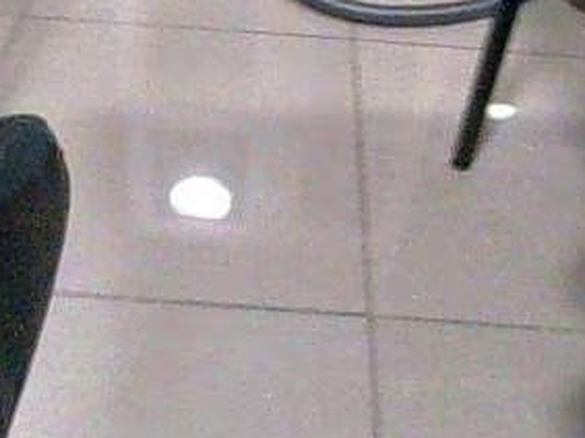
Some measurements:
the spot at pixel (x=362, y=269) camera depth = 95.1 centimetres.
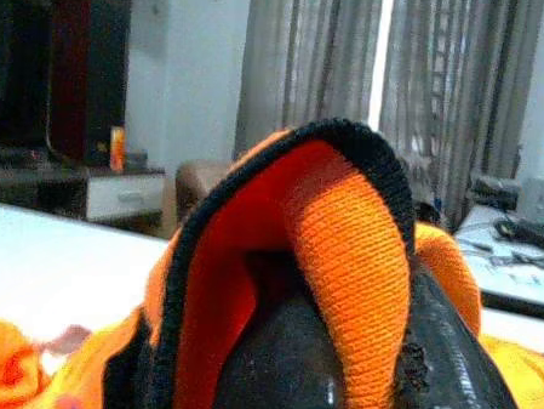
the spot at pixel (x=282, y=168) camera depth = 6.9 centimetres.
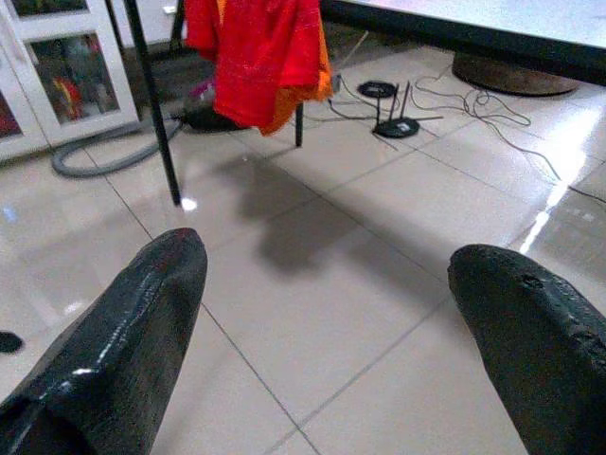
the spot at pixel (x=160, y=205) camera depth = 118.6 centimetres.
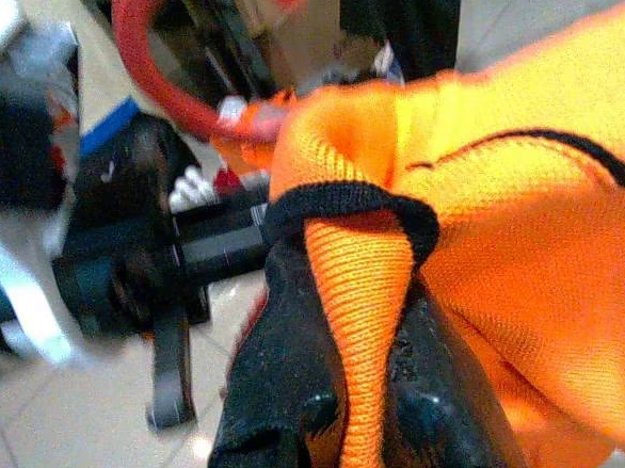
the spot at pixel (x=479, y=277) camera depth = 9.7 centimetres.
